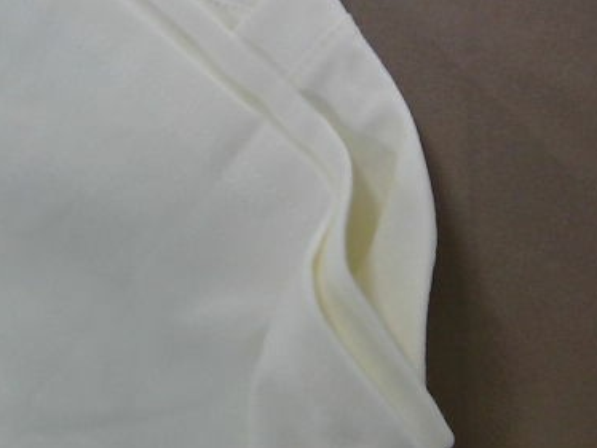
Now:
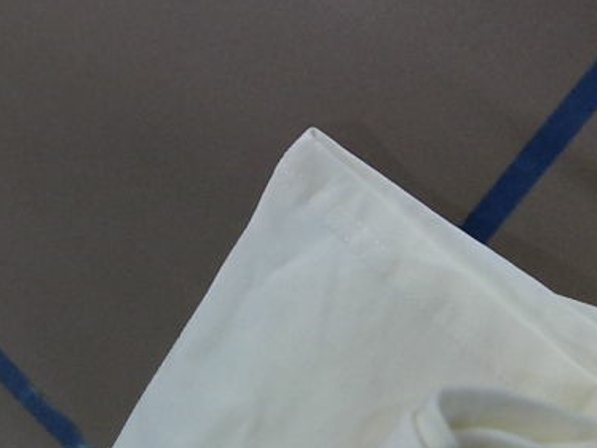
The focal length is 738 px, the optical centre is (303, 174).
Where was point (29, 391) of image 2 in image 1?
out of view
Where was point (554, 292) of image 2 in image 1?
out of view
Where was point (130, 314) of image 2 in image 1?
out of view
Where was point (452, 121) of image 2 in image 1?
out of view
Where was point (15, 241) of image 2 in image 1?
out of view
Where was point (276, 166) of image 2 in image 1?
out of view
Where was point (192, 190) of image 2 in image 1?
out of view
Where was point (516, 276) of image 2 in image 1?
out of view
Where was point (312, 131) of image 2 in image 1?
out of view
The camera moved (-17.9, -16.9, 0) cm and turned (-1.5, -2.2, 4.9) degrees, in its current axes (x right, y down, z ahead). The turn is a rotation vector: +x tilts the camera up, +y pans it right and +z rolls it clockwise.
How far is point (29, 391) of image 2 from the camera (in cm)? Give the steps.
Match in image 1: out of view, so can't triangulate
Estimated depth ≈ 29.3 cm
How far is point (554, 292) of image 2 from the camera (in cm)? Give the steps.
Match in image 1: out of view, so can't triangulate
Estimated depth ≈ 23.5 cm
